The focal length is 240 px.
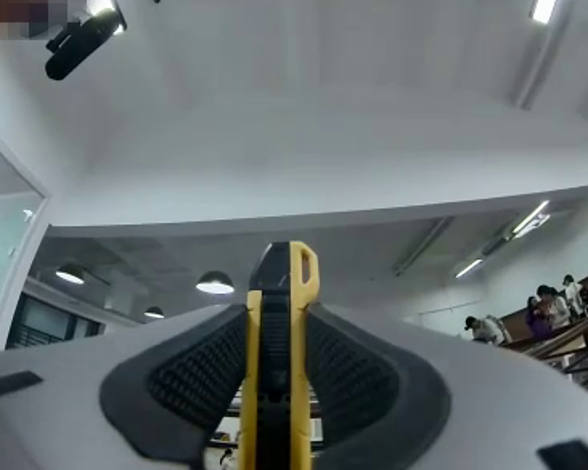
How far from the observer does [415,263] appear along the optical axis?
626.6cm

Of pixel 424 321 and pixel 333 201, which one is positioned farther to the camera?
pixel 424 321

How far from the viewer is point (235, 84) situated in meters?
2.152

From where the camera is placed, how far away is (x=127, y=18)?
1.353 m

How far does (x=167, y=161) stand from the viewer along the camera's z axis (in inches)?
77.14

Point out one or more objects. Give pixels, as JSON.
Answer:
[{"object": "utility knife", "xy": [275, 408]}]

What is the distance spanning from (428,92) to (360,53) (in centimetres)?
91.6

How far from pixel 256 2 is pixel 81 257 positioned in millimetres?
5541

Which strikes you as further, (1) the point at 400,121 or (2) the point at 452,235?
(2) the point at 452,235

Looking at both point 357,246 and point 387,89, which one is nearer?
point 387,89

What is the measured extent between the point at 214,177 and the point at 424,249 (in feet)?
16.906

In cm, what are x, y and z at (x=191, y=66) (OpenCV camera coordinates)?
(-100.9, -165.2, 191.0)

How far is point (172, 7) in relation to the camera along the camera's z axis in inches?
54.27

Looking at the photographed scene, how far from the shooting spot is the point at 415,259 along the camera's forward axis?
5782 mm

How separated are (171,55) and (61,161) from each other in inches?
60.33

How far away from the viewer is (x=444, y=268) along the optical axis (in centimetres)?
669.4

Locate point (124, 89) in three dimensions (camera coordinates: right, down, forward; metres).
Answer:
(-1.831, -1.517, 1.940)

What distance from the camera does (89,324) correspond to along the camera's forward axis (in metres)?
5.309
